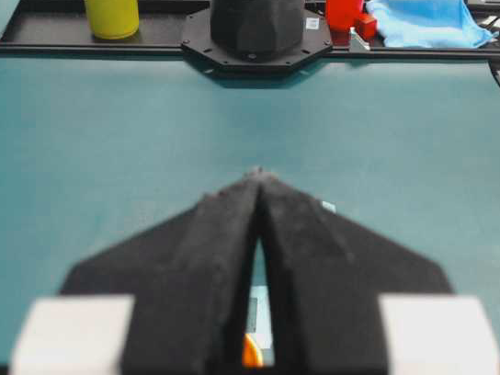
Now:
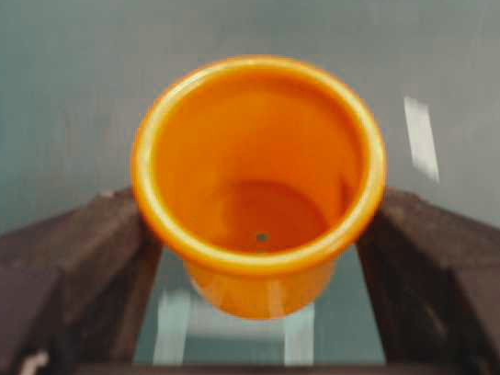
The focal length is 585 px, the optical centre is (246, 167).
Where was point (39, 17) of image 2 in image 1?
[127, 188]
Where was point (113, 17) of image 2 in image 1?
[166, 189]
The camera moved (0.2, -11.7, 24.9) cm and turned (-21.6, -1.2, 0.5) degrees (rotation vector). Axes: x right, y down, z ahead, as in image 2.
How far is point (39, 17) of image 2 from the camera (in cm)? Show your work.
In image 1: (127, 188)
Lens distortion: small
Corrected for the turn = (127, 188) rotated by (21.6, 1.2, -0.5) degrees = (132, -39)
Shift in x = 132 − 39 = 93 px
Pixels from centre = 132 − 246 = -114 px
Depth = (focal length × move right − pixels from centre × move ahead) / shift = (585 × 0.2 − (-114) × 24.9) / 93 = (117 − (-2838.6)) / 93 = 2955.6 / 93 = 31.8 cm
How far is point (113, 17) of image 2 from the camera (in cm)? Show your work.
In image 1: (166, 189)
Lens distortion: small
Corrected for the turn = (166, 189) rotated by (21.6, 1.2, -0.5) degrees = (173, -39)
Shift in x = 173 − 113 = 60 px
Pixels from centre = 173 − 246 = -73 px
Depth = (focal length × move right − pixels from centre × move ahead) / shift = (585 × 0.2 − (-73) × 24.9) / 60 = (117 − (-1817.7)) / 60 = 1934.7 / 60 = 32.2 cm
